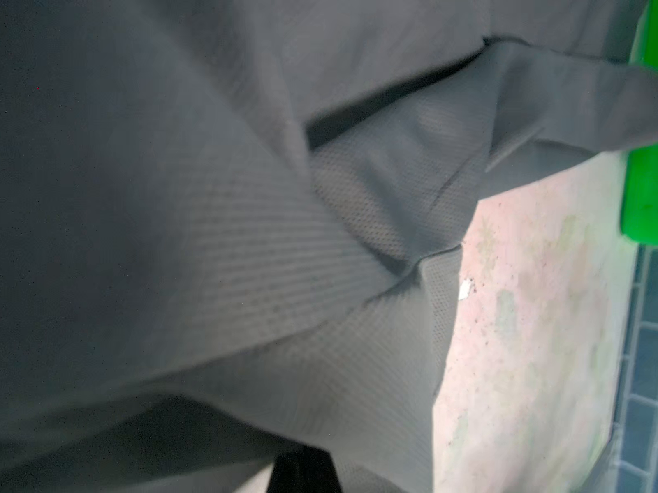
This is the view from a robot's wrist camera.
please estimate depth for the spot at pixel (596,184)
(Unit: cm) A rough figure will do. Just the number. 33
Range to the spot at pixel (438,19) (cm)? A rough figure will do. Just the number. 12
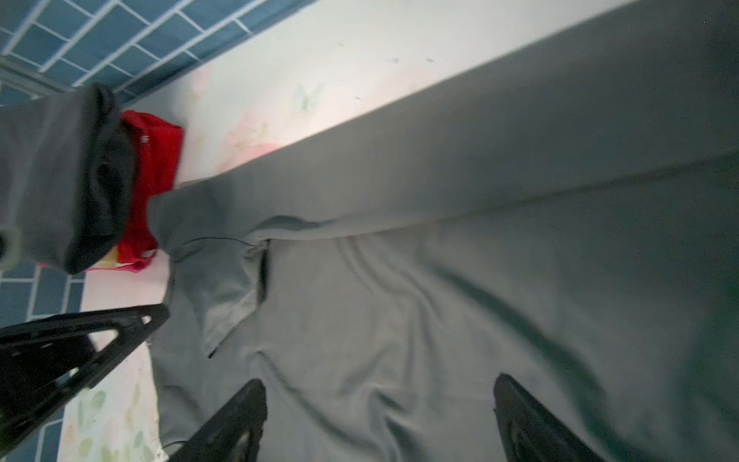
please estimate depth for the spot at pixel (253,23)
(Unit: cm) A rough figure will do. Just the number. 38
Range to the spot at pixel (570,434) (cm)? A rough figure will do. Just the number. 7
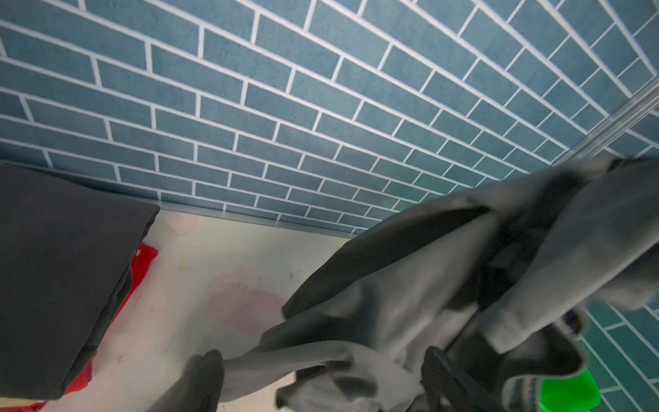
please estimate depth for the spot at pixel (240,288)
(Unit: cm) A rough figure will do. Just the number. 41
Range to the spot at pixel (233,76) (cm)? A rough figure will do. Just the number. 33
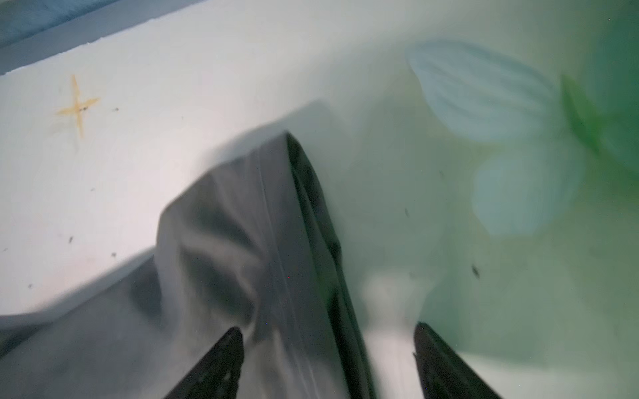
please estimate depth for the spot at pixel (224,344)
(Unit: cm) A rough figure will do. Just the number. 8
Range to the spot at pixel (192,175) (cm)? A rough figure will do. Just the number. 12
